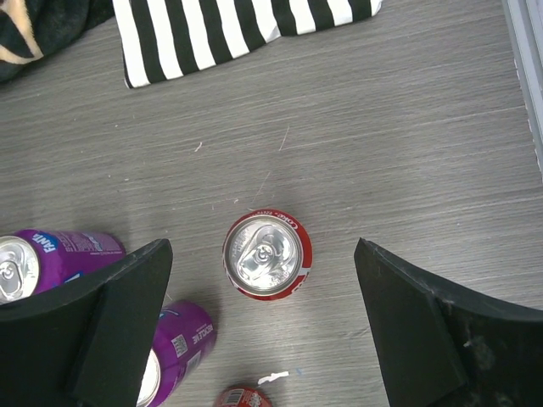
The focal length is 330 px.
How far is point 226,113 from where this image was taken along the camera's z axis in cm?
35.8

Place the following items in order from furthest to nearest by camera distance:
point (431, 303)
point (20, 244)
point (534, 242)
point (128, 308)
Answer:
point (534, 242) → point (20, 244) → point (128, 308) → point (431, 303)

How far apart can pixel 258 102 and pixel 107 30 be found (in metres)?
0.21

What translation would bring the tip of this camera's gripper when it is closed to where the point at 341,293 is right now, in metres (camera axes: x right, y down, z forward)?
(0.075, 0.066, 0.174)

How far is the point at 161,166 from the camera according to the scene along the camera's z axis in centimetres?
36.1

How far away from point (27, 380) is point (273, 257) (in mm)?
166

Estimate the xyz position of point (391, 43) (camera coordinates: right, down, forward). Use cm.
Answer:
(12.9, -17.0, 34.2)

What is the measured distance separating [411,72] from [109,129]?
33.1 centimetres

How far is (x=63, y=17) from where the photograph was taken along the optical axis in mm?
357

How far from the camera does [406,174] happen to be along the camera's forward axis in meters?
0.33

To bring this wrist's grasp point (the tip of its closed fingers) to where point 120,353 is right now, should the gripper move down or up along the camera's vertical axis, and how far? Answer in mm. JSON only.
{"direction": "down", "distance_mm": 26}

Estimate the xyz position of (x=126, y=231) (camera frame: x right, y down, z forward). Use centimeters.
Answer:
(-15.1, 2.7, 35.9)

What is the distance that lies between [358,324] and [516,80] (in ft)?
0.93

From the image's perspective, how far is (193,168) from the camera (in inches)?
14.03

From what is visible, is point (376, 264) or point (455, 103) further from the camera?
point (455, 103)

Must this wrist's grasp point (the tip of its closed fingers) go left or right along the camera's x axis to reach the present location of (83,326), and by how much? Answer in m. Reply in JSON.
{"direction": "left", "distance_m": 0.042}

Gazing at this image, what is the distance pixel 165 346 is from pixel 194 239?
130 millimetres

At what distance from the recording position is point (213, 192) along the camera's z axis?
1.150ft

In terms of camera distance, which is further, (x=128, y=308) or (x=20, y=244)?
(x=20, y=244)

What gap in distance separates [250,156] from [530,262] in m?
0.28

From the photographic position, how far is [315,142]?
342mm

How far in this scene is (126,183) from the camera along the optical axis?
365 mm

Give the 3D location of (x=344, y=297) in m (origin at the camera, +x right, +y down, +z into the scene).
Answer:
(0.075, 0.087, 0.322)

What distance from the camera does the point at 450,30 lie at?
0.34 metres

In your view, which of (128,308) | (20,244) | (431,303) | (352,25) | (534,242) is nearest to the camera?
(431,303)

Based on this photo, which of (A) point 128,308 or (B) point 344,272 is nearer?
(A) point 128,308

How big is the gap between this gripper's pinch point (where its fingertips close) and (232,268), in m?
0.08
